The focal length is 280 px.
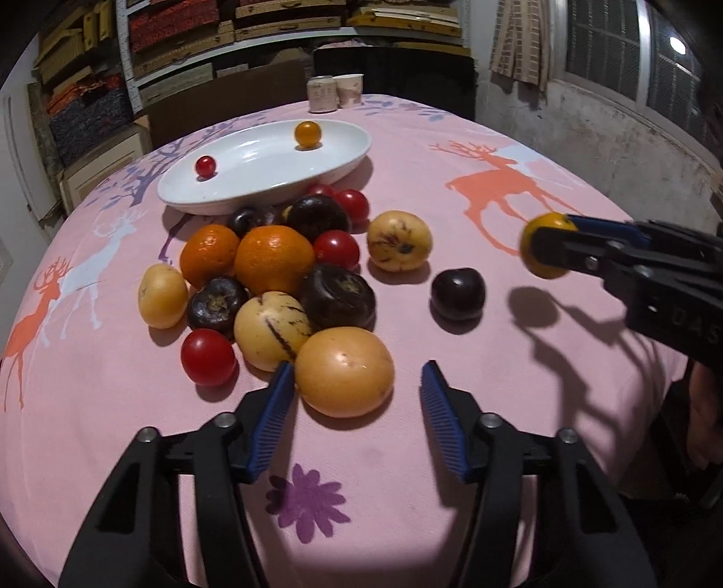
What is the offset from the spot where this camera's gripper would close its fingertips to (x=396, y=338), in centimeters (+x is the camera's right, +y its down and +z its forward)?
(2.2, -1.3, 1.8)

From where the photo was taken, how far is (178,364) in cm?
13.8

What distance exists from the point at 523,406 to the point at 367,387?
0.083 m

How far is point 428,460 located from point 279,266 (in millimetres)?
119

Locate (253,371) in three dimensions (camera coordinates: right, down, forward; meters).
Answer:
(-0.054, 0.038, 0.135)

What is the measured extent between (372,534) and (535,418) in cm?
9.4

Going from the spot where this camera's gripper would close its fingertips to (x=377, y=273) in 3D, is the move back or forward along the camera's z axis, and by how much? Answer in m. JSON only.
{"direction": "forward", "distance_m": 0.050}

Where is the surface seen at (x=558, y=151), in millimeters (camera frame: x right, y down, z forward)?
(1076, -783, 1038)

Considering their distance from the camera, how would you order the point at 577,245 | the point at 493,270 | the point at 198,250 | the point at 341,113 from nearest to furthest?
the point at 577,245
the point at 198,250
the point at 493,270
the point at 341,113

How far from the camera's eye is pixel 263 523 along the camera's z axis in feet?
0.267

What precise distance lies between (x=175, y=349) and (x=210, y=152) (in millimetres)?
315

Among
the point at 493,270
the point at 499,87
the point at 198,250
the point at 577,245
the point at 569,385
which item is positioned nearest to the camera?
the point at 577,245

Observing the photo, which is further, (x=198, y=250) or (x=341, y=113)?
(x=341, y=113)

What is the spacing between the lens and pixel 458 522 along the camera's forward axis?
0.267 ft

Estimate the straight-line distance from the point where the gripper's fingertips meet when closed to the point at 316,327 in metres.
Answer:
0.029

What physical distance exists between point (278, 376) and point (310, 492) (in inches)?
2.03

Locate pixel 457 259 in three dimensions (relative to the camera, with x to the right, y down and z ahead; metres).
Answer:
(0.071, -0.027, 0.188)

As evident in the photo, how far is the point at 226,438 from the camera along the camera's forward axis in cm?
6.7

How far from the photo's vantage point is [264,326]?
0.394 feet

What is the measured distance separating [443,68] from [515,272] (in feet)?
5.432

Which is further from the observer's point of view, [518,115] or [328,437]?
[518,115]

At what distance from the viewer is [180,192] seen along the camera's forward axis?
0.259 m

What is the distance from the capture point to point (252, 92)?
1.009m

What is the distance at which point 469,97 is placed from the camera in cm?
131.3

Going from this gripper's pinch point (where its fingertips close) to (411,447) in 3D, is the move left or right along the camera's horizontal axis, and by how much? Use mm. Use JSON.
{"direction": "right", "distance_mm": 24}

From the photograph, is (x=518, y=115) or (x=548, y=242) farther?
(x=518, y=115)

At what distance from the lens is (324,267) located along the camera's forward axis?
0.143m
